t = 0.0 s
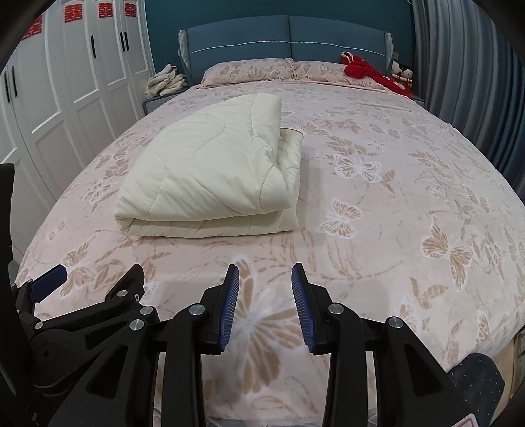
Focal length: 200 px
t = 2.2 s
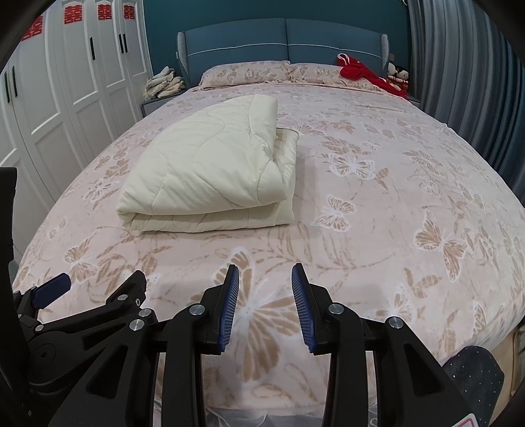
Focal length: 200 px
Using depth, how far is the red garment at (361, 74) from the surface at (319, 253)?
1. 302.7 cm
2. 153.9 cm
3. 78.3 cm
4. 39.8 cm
2

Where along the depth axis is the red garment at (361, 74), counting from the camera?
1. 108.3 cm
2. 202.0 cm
1

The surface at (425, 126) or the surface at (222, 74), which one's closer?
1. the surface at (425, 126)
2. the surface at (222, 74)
1

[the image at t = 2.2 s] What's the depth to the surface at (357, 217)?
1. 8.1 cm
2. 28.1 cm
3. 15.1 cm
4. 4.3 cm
2

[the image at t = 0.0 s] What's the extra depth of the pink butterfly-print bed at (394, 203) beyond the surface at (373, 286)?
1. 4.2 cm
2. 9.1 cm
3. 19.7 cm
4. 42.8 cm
2

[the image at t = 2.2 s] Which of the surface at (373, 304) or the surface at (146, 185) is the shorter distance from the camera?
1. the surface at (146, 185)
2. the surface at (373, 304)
2

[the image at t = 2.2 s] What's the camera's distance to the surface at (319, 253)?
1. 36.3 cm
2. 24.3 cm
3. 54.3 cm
2

